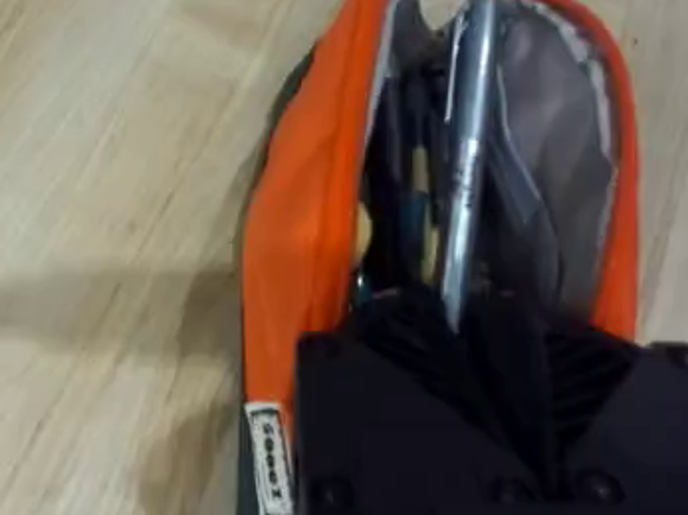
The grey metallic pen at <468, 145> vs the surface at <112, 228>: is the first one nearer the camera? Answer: Yes
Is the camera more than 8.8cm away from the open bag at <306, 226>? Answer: Yes
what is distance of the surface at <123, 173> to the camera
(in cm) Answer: 27.2cm
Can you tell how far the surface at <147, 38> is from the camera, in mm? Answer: 288mm
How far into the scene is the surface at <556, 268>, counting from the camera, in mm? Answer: 212mm
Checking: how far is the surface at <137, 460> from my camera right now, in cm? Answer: 24.9cm
